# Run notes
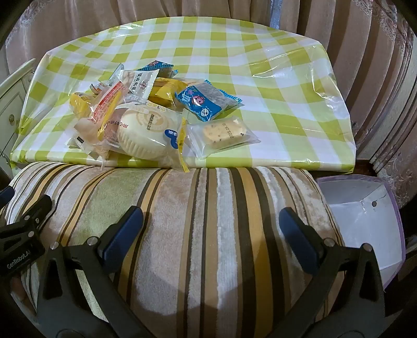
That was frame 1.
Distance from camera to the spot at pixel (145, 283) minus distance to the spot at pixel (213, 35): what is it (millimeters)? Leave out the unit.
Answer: -353
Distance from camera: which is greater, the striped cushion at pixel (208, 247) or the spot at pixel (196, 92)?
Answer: spot at pixel (196, 92)
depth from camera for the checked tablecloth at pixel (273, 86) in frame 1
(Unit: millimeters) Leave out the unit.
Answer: 319
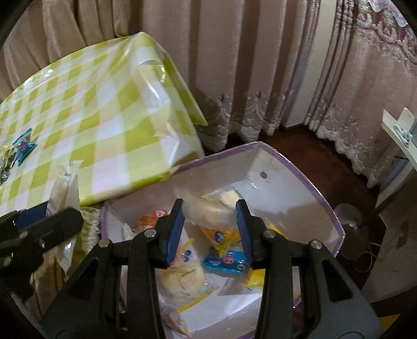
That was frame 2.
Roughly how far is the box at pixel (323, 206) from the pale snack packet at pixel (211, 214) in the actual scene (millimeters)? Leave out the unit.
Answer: 220
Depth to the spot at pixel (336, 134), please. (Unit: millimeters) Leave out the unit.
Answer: 1055
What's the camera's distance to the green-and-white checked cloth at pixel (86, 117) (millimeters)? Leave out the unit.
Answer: 278
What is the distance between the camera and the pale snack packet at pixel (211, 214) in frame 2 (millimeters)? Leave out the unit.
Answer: 117
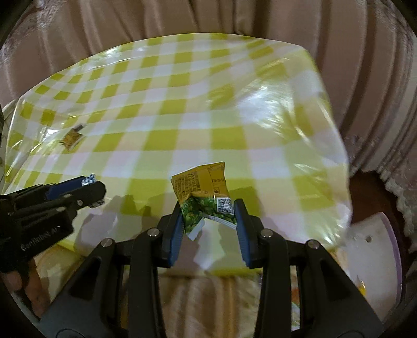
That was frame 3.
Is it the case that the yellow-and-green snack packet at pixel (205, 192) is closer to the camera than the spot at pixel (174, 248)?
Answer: no
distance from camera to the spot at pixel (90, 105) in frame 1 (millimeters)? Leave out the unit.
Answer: 173
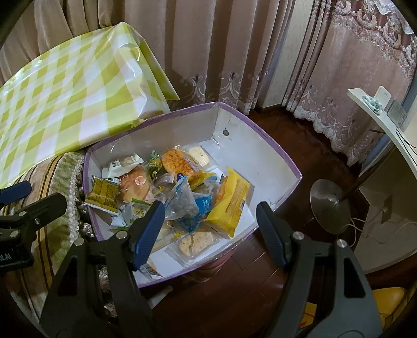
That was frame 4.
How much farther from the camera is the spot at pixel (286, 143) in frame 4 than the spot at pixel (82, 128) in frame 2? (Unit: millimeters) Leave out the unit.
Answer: 936
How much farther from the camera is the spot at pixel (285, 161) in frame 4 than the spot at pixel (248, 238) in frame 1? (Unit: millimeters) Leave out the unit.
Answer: 171
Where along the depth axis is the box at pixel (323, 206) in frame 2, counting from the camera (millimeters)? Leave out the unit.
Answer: 218
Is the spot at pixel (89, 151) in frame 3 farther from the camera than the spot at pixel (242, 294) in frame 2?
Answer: yes
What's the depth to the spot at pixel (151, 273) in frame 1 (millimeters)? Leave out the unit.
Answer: 77
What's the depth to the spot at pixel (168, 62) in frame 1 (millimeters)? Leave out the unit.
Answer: 373
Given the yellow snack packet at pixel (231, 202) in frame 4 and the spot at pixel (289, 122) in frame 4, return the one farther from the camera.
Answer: spot at pixel (289, 122) in frame 4
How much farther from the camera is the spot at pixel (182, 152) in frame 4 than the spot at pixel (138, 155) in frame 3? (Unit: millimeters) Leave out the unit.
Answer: 119
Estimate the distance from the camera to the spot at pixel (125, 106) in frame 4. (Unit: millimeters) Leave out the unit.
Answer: 253
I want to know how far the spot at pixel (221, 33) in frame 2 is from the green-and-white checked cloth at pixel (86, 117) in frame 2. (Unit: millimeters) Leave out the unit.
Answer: 570
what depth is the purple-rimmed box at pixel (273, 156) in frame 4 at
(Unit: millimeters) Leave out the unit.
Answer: 294
